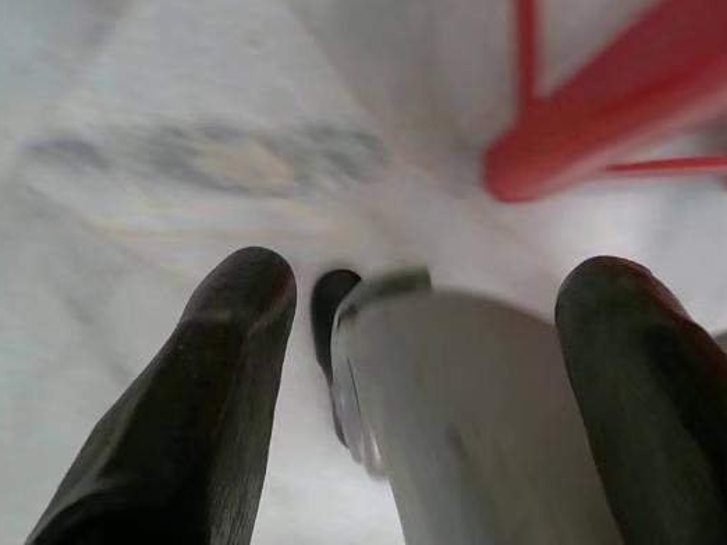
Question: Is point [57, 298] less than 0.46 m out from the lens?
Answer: no

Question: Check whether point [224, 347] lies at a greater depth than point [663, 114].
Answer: no

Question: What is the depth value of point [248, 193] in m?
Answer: ~0.621 m

